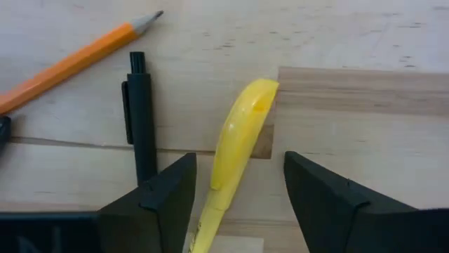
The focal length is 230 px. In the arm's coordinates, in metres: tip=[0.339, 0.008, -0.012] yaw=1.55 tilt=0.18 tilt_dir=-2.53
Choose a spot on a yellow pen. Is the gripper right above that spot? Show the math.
Yellow pen: pixel (236, 145)
Going straight down, the gripper lands at: (246, 164)
Error right in the image ≈ -0.004 m
Error up in the image ≈ 0.014 m
Image right, in the arm's axes = (cos(yaw), sin(yaw)) = (cos(1.55), sin(1.55)) = (0.021, 1.000)
Image up, in the arm's axes = (-sin(yaw), cos(yaw)) = (-1.000, 0.021)
Move = error right × image right + error up × image up = -0.004 × (0.021, 1.000) + 0.014 × (-1.000, 0.021) = (-0.014, -0.004) m
Goal = tip + move = (0.339, 0.008) + (-0.014, -0.004) = (0.325, 0.004) m
Distance to move = √((-0.014)² + (-0.004)²) = 0.015 m
Lined up (within 0.02 m)? 0.015 < 0.02, so yes
